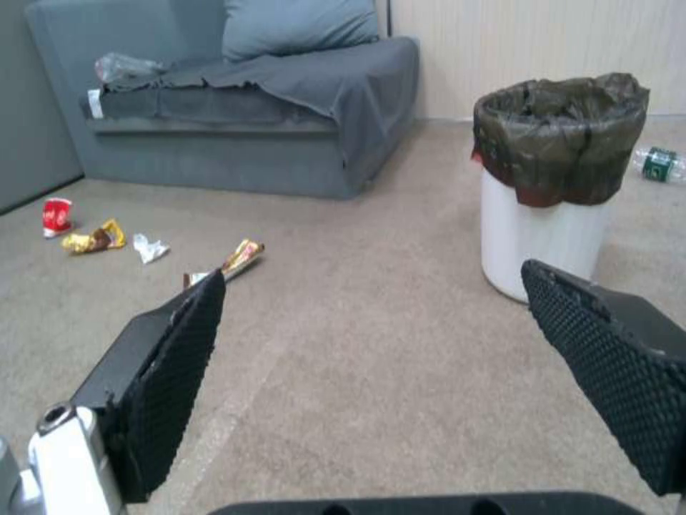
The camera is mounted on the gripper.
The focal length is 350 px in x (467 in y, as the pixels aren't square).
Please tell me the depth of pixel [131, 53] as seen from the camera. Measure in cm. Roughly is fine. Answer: 162
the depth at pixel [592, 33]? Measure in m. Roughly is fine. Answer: 1.30
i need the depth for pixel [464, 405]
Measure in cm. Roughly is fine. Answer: 46
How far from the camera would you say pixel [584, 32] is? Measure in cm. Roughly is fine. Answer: 131
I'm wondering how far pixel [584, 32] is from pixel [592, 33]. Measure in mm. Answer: 29
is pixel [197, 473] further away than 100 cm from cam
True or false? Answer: false
